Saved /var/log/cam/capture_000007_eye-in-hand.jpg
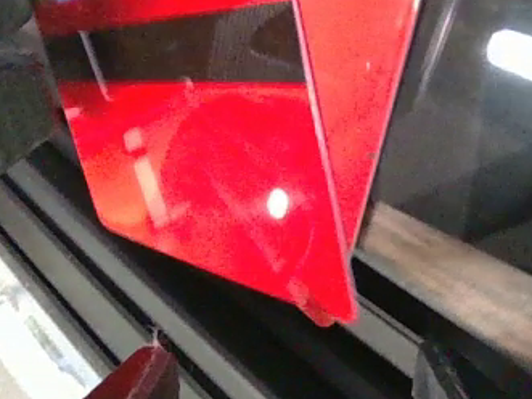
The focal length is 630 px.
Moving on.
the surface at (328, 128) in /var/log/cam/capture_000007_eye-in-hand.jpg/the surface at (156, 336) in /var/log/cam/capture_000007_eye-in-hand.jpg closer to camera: the surface at (328, 128) in /var/log/cam/capture_000007_eye-in-hand.jpg
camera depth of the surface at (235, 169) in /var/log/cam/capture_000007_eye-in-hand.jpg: 103 millimeters
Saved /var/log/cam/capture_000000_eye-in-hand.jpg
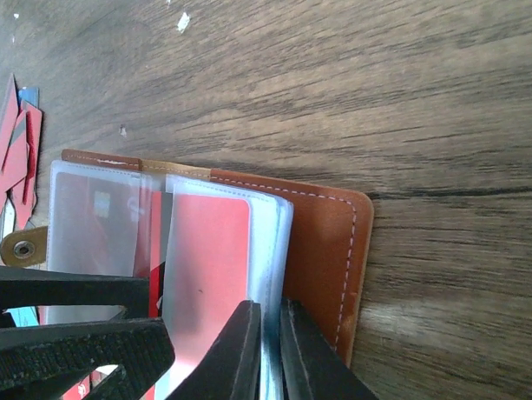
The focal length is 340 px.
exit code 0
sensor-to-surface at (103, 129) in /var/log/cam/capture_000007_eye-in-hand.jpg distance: 134 millimeters
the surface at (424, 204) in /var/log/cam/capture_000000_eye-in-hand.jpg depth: 77 millimeters
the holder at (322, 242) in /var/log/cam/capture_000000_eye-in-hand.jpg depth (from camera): 90 millimeters
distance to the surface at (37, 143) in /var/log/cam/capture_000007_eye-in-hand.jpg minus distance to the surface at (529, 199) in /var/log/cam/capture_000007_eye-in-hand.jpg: 43 millimeters
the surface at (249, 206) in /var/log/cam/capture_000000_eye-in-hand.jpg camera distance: 101 millimeters
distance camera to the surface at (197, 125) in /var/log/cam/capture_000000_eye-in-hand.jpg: 130 millimeters
